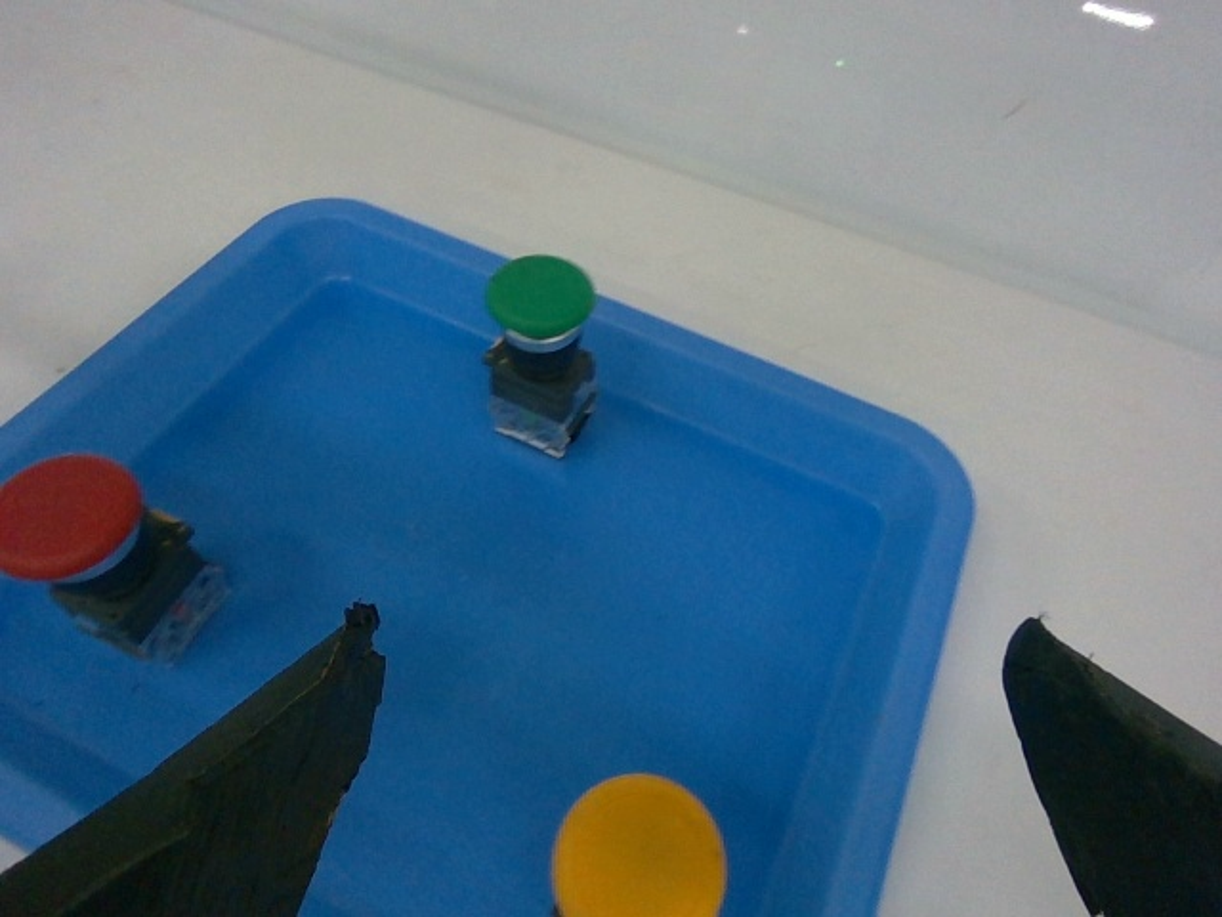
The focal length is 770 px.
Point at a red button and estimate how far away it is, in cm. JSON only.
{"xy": [67, 518], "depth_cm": 20.4}
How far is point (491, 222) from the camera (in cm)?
40.3
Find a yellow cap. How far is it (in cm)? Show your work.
Position in the image: (640, 849)
Edge pixels: (556, 845), (722, 845)
Apparent size = 722 − 556 = 166 px
Actual size ≈ 3.6 cm
Distance from the camera = focal length × actual size / apparent size = 770 × 3.6 / 166 = 16.7 cm
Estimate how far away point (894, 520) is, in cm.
30.2
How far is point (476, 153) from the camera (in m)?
0.440
